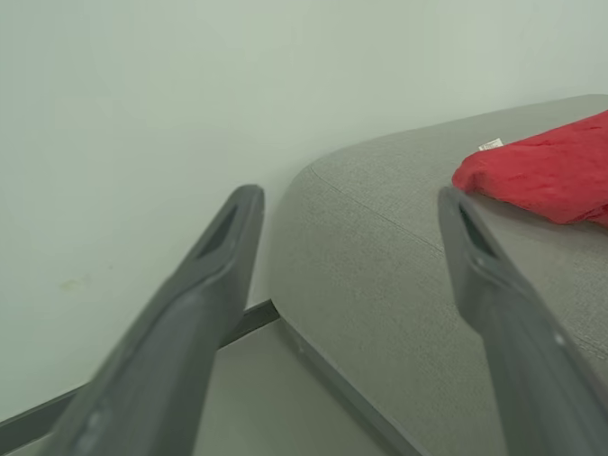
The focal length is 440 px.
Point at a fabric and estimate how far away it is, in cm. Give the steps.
Pixel: (569, 172)
Endpoints: (564, 223), (603, 111)
Apparent size = √((603 − 564)² + (223 − 111)²) = 119 px
Physical size ≈ 11.9 cm
Distance from the camera = focal length × physical size / apparent size = 440 × 11.9 / 119 = 44.0 cm
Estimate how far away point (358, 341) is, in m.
0.52
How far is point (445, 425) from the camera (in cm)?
44.5
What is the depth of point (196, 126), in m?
0.55
